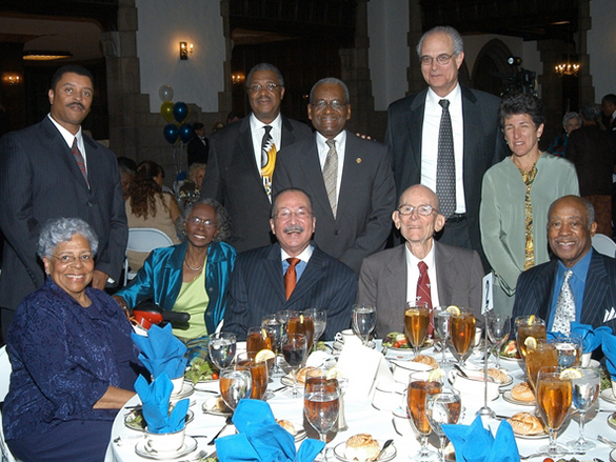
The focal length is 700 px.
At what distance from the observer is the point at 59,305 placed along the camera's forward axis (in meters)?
2.50

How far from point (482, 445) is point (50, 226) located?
190cm

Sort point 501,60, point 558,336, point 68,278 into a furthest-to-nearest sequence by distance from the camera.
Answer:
1. point 501,60
2. point 68,278
3. point 558,336

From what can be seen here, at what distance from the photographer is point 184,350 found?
6.99ft

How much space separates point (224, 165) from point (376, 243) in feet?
3.59

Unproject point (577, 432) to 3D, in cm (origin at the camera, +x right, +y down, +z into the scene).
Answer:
(68, 51, 179)

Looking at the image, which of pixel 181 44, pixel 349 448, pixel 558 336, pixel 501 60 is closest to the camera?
pixel 349 448

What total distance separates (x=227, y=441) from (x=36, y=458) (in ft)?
4.01

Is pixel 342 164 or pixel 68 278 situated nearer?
pixel 68 278

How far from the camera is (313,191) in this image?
147 inches

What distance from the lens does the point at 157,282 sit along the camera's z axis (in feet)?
12.1

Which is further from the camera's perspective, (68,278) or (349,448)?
(68,278)

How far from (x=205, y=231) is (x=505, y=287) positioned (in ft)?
5.16

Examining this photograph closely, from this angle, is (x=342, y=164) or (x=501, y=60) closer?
(x=342, y=164)

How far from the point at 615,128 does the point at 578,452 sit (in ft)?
28.6

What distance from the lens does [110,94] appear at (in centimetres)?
1196

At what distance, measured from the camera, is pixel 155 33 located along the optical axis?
1213cm

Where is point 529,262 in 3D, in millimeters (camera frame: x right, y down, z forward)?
(1095, 156, 3485)

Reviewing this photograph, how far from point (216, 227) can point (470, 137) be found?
1435 mm

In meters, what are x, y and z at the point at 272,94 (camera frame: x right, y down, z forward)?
(-0.21, -0.78, 4.01)

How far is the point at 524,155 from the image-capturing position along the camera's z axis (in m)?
3.48

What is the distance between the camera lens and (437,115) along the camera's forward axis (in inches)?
144

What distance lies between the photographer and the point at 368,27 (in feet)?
49.9
